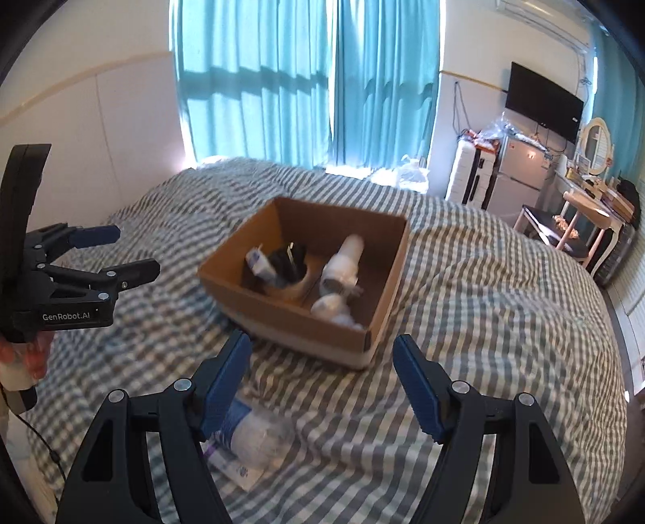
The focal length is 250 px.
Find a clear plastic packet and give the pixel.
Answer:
[258,439]

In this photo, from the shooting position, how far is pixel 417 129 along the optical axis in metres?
1.81

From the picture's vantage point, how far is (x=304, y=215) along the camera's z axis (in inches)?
14.99

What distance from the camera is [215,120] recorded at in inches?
38.35

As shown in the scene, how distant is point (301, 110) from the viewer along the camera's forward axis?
1494mm

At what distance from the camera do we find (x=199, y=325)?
1.039ft

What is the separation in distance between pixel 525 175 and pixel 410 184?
2.973ft

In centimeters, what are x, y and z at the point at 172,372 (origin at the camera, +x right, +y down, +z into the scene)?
(-17.5, 11.9, 23.4)

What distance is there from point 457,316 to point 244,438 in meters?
0.29

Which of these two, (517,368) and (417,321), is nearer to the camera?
(517,368)

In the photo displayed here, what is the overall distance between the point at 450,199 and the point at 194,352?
1866mm

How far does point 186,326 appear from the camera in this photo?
30.3 centimetres

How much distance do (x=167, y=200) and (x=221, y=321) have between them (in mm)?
383

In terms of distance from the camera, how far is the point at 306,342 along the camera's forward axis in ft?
0.85

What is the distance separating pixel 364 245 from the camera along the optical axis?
1.216 ft

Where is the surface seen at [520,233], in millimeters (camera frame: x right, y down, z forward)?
(484, -90, 461)

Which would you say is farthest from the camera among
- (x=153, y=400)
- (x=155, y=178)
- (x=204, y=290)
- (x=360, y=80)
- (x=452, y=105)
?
(x=360, y=80)

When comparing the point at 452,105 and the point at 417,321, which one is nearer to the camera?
the point at 417,321
